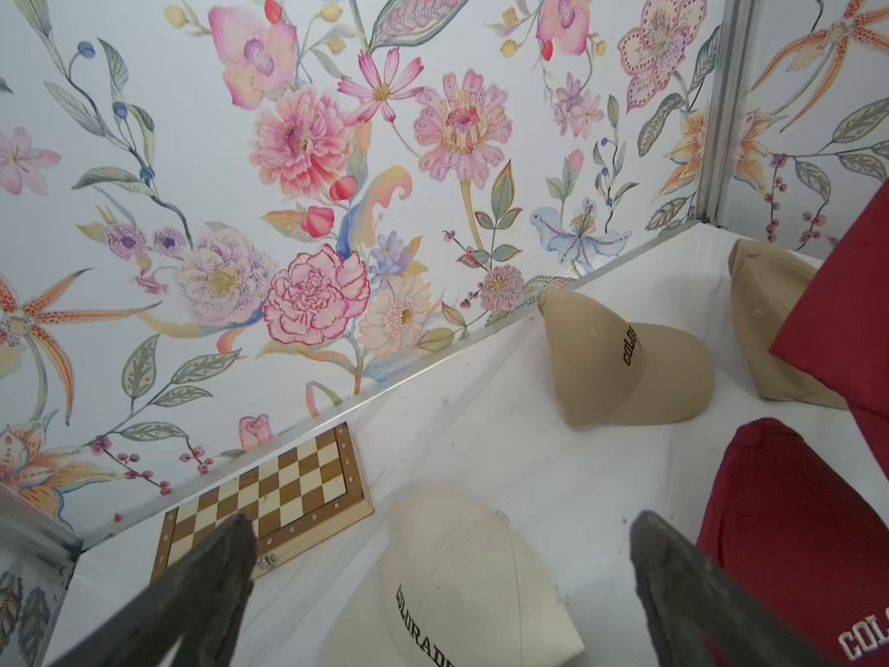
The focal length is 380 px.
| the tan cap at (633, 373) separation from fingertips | 43.7 centimeters. |
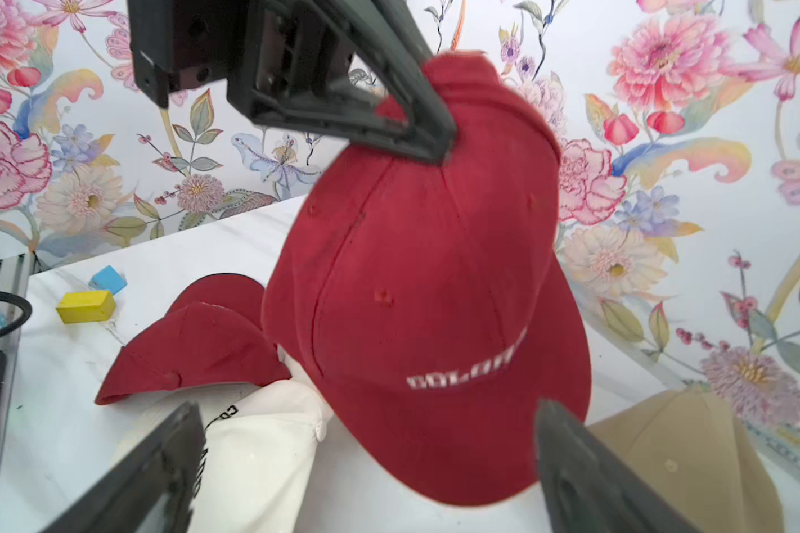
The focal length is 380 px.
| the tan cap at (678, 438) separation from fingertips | 37.9 centimeters. |
